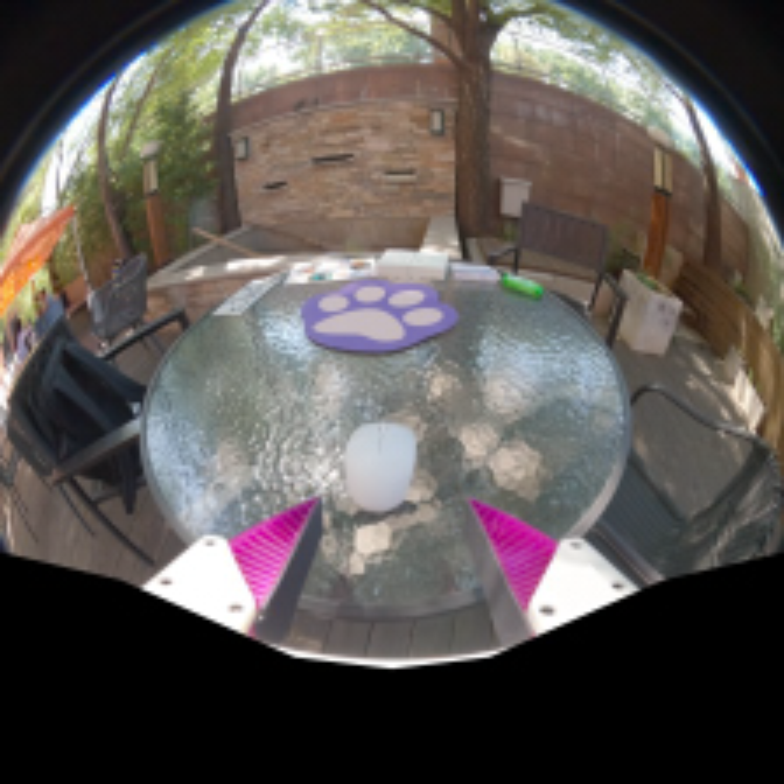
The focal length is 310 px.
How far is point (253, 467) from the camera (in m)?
0.281
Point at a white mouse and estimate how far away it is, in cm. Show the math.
Position in the image: (379, 456)
Edge pixels: (348, 467), (411, 467)
Size in the image = 411 - 348 = 63 px
Real size ≈ 5.2 cm
Depth = focal length * real size / size in the image = 310 * 5.2 / 63 = 25.6 cm
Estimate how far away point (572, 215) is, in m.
1.117
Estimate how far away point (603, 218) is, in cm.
249.0
